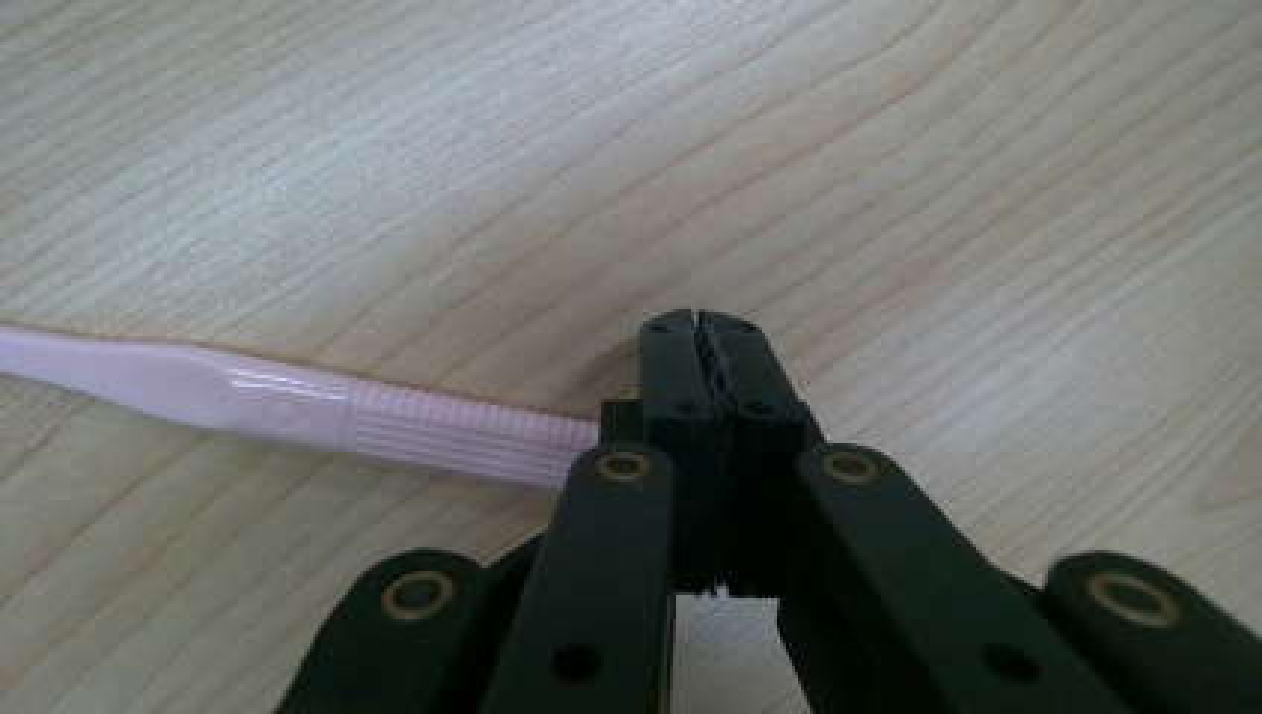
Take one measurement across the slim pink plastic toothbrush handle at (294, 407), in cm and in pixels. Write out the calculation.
Actual size ≈ 1.2 cm
Endpoints: (288, 440), (302, 367)
Size in the image = √((302 − 288)² + (440 − 367)²) = 74 px
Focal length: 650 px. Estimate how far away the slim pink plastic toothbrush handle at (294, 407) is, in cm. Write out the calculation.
Depth = focal length × actual size / size in the image = 650 × 1.2 / 74 = 10.5 cm
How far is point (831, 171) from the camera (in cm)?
11.2
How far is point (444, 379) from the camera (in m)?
0.107
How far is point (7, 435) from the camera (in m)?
0.097
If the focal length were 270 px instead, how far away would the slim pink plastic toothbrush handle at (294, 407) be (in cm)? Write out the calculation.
Depth = focal length × actual size / size in the image = 270 × 1.2 / 74 = 4.4 cm
